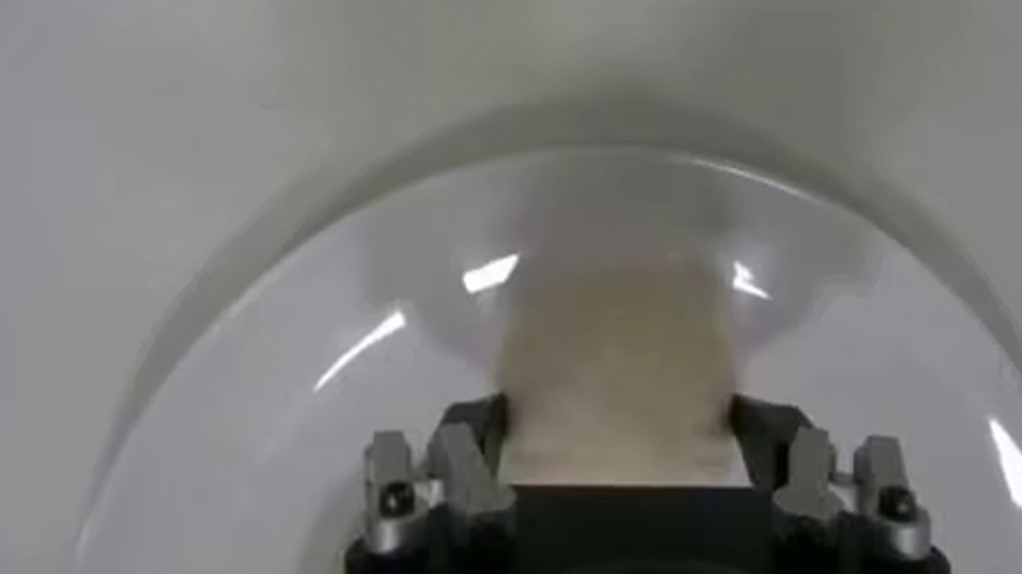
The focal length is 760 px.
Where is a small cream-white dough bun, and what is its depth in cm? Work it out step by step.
Pixel: (612, 374)
Opposite edges: (497, 369), (734, 369)
Size in pixels = 734 − 497 = 237 px
True size ≈ 7.8 cm
Depth = focal length × true size / size in pixels = 760 × 7.8 / 237 = 25.0 cm
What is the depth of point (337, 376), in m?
0.23
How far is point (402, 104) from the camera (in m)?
0.25
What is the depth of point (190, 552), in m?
0.22
